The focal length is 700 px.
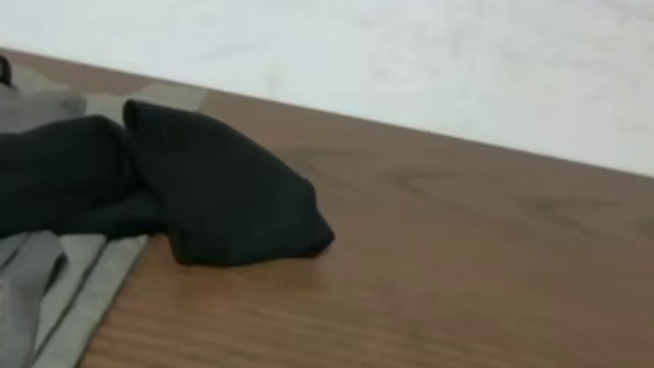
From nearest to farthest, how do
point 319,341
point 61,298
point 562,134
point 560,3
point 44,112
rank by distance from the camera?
point 61,298 < point 319,341 < point 44,112 < point 560,3 < point 562,134

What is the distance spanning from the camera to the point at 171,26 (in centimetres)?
59.9

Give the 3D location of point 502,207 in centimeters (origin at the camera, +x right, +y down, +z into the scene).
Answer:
(13.5, 1.8, 52.9)

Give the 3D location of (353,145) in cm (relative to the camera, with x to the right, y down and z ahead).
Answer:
(2.3, -3.1, 57.6)

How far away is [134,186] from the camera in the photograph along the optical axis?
0.413 meters

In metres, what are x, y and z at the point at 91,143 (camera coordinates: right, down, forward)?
(-0.133, -0.023, 0.406)

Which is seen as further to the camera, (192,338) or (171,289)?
(171,289)

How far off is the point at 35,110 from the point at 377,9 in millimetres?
279

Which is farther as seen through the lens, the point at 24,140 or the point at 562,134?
the point at 562,134

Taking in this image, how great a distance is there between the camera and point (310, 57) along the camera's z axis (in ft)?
1.975

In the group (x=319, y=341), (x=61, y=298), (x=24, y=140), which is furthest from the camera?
(x=24, y=140)

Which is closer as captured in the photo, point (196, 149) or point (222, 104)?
point (196, 149)

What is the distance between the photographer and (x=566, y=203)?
0.552 m

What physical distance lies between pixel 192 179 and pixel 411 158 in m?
0.214

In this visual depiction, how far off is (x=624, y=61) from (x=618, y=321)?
0.840ft

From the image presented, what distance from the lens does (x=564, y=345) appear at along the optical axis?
395 millimetres

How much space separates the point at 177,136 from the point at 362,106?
226 mm

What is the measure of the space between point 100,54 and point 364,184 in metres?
0.265

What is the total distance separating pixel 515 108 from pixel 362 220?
215 mm

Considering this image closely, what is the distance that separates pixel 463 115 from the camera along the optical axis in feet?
2.025

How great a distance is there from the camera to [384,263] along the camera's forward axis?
0.435 m

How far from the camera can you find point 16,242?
33.9cm

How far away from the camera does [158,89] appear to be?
591 millimetres
